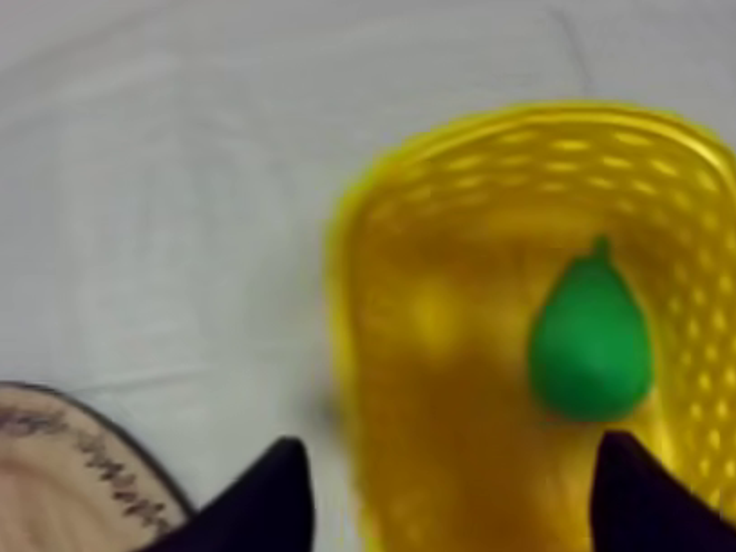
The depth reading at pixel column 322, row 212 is 15 inches.
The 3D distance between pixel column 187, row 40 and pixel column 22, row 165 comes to 5 inches.
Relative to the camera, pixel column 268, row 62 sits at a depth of 16 inches.
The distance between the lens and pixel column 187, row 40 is 17 inches.
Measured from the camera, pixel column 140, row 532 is 14 inches away.
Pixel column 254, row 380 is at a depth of 15 inches.
